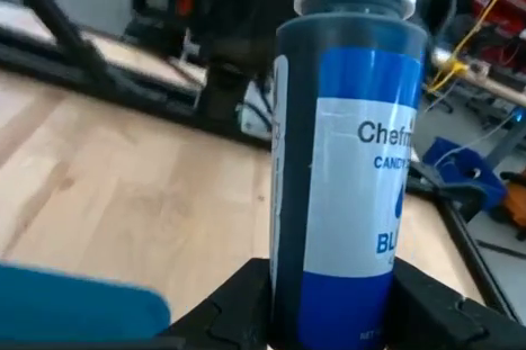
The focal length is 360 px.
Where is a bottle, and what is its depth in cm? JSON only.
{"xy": [350, 48], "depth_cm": 7.0}
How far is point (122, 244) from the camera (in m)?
0.316
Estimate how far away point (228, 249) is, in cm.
35.7
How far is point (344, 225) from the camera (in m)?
0.075
